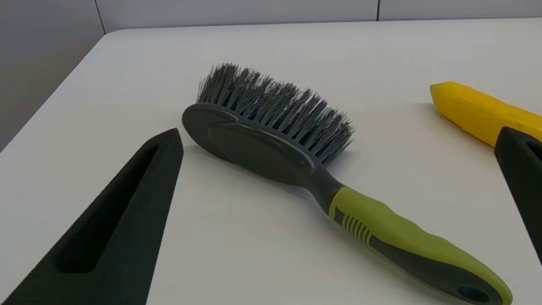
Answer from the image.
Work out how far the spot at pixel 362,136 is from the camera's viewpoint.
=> 37.2 cm
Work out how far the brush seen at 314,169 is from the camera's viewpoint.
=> 29.3 cm
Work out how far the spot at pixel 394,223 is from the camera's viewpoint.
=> 24.8 cm
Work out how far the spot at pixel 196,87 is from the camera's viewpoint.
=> 46.8 cm
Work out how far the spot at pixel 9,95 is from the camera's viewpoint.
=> 68.8 cm
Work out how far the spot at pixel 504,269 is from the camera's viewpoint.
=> 24.4 cm
